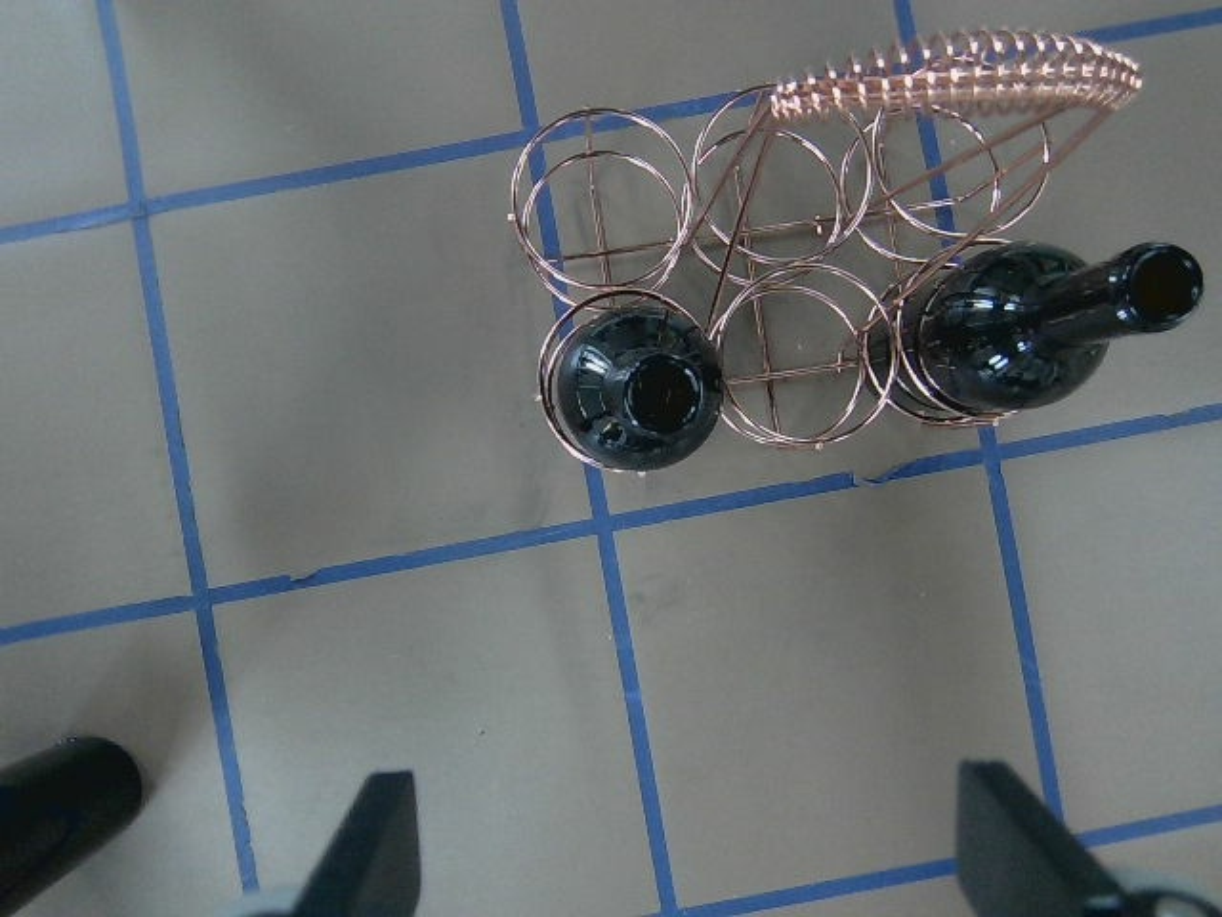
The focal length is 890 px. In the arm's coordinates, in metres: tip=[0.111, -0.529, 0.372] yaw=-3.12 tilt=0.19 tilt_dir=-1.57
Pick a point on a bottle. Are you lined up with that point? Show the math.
Bottle: pixel (638, 373)
Where the gripper would land: (636, 602)
Offset right in the image ≈ -0.003 m
Offset up in the image ≈ 0.094 m
Image right, in the arm's axes = (cos(yaw), sin(yaw)) = (cos(-3.12), sin(-3.12)) = (-1.000, -0.022)
Image up, in the arm's axes = (-sin(yaw), cos(yaw)) = (0.022, -1.000)
Move = offset right × image right + offset up × image up = -0.003 × (-1.000, -0.022) + 0.094 × (0.022, -1.000) = (0.005, -0.094) m
Target = tip + move = (0.111, -0.529) + (0.005, -0.094) = (0.116, -0.623) m
Distance to move = √(0.005² + (-0.094)²) = 0.094 m
Lined up (within 0.02 m)? 0.094 ≥ 0.02, so no
